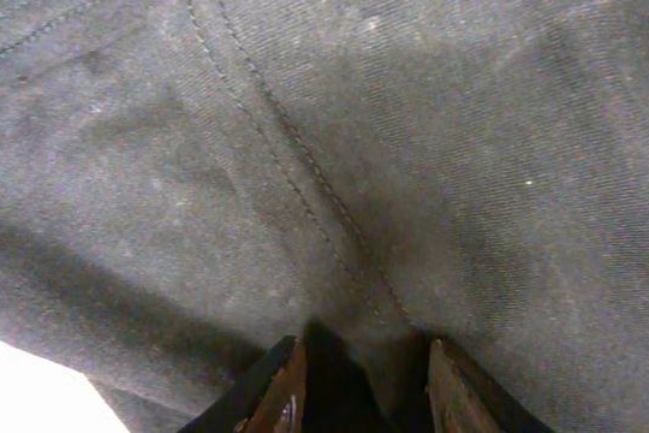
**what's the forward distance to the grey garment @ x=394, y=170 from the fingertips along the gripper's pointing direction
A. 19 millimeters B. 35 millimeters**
A. 19 millimeters

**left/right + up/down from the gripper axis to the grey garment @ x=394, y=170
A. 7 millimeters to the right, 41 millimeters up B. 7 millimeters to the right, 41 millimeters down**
A. 7 millimeters to the right, 41 millimeters up

